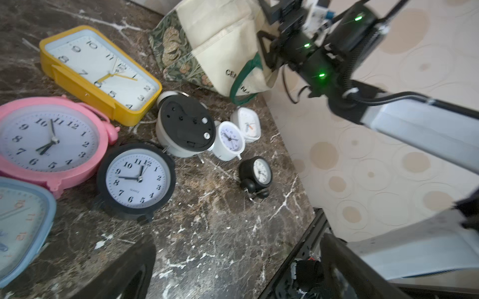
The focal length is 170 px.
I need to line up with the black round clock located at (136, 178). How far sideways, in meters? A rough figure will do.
0.15 left
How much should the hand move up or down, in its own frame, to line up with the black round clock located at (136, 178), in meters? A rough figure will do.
0.06 down
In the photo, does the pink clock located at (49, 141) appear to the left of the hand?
yes
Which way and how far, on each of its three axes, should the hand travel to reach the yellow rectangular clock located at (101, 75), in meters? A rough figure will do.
0.22 left; 0.07 up; 0.24 forward
